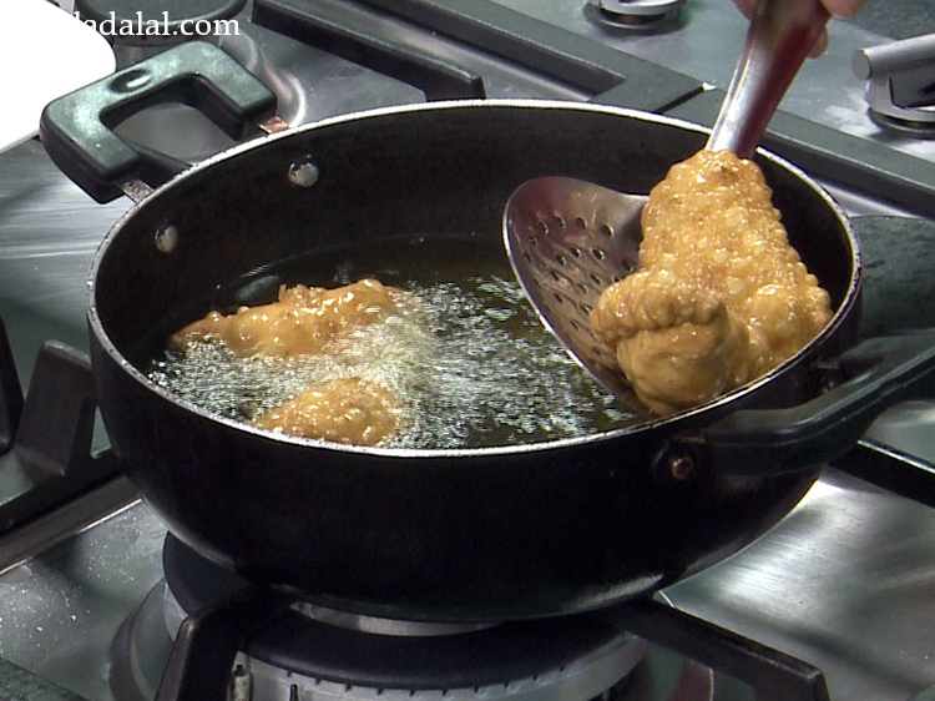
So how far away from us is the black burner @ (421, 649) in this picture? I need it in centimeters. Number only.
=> 61.3
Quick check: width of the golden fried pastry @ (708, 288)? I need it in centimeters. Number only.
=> 7.7
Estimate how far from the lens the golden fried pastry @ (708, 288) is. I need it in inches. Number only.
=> 25.8
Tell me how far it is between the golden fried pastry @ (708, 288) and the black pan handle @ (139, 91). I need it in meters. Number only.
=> 0.231
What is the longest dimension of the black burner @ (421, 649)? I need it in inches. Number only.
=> 5.0
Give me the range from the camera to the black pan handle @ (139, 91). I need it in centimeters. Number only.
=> 76.6
